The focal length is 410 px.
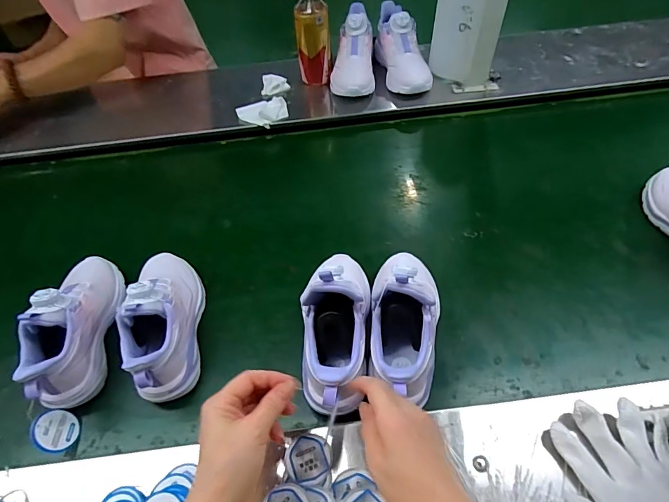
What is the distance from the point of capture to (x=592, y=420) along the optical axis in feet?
1.33

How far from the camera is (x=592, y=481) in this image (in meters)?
0.38

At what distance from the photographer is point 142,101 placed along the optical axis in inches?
35.56

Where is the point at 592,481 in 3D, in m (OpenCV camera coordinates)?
(0.241, 0.216, 0.382)

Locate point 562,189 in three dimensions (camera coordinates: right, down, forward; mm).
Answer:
(373, -100, 665)

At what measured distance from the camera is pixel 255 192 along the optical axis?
0.70 meters

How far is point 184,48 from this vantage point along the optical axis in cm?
90.7

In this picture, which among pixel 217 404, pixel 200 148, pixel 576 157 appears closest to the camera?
pixel 217 404

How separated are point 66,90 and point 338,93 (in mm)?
541

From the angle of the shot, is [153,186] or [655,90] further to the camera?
[655,90]

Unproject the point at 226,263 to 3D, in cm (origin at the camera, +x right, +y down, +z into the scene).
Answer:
(-16.1, 1.9, 60.6)

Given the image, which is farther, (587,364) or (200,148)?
(200,148)

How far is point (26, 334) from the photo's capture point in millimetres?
455

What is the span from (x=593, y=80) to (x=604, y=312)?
53.0 cm

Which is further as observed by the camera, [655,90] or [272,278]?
[655,90]

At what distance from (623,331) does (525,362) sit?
0.443ft

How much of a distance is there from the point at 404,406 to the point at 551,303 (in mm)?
311

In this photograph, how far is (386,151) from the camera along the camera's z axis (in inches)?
29.68

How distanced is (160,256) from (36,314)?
163 millimetres

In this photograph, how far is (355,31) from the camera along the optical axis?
778 mm

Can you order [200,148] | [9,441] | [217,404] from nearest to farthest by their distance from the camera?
[217,404]
[9,441]
[200,148]

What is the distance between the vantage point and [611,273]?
1.833ft

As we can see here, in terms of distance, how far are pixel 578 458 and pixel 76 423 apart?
54.0 centimetres
